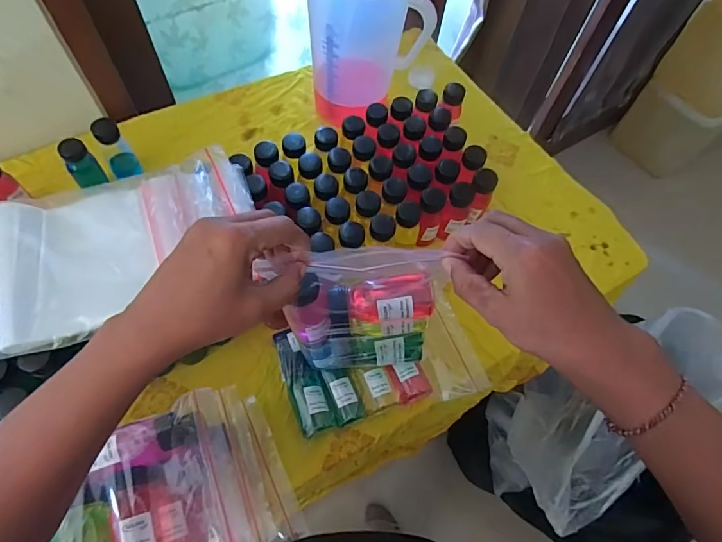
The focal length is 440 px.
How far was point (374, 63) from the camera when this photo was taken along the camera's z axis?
0.655 meters

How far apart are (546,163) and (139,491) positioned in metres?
0.690

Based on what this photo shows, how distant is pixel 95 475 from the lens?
1.186 ft

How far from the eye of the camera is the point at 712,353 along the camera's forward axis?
2.294ft

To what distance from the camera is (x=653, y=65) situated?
1.562m

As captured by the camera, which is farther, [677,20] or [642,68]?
[642,68]

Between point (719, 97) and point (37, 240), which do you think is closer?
point (37, 240)

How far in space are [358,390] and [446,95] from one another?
0.458 metres

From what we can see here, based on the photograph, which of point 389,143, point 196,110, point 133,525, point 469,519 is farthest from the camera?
point 469,519

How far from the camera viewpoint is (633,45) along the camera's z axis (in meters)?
1.375

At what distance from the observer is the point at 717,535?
252 mm

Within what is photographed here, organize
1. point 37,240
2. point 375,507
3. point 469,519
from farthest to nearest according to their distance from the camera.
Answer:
1. point 469,519
2. point 375,507
3. point 37,240

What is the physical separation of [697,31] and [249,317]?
180.6cm

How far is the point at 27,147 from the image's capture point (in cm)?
66.5

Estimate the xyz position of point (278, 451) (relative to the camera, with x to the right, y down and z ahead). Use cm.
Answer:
(-9.4, 20.5, 48.1)

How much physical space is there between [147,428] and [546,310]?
35.7 cm

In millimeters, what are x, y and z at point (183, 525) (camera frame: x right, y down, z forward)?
(-160, 231, 379)

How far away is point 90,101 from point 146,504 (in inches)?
23.13

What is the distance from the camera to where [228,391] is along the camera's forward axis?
45.6 cm

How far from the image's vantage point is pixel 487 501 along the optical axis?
1.303 meters

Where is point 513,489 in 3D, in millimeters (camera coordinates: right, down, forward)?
(355, 512, 992)

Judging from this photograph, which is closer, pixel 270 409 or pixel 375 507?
pixel 270 409

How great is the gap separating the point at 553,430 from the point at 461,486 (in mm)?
700
